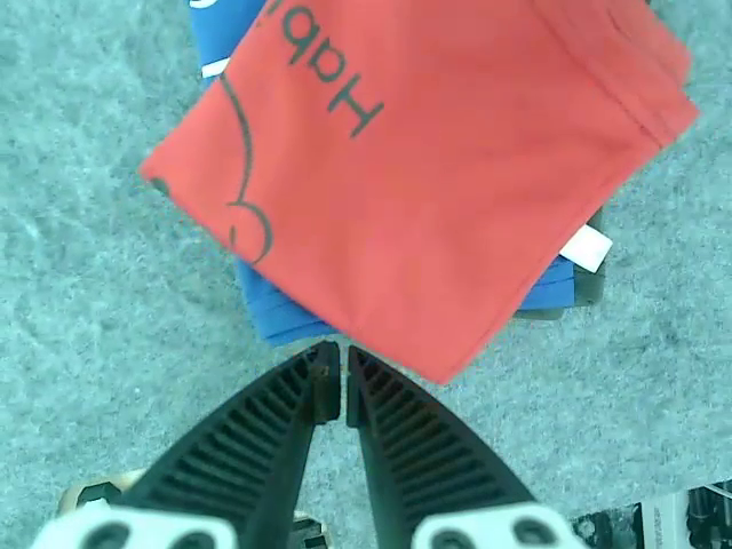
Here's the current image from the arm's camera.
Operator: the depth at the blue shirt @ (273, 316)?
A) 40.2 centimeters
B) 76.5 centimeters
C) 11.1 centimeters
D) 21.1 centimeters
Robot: D) 21.1 centimeters
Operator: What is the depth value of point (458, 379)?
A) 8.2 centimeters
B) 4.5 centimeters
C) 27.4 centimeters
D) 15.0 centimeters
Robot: C) 27.4 centimeters
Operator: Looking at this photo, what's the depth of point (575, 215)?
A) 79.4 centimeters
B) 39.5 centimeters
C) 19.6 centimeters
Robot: C) 19.6 centimeters
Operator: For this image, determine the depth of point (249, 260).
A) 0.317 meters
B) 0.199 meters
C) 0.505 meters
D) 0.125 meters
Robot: B) 0.199 meters
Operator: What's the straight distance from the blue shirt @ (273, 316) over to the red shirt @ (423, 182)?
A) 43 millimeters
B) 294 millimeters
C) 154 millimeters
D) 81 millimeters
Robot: D) 81 millimeters
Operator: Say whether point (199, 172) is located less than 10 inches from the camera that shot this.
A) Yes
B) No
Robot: A) Yes
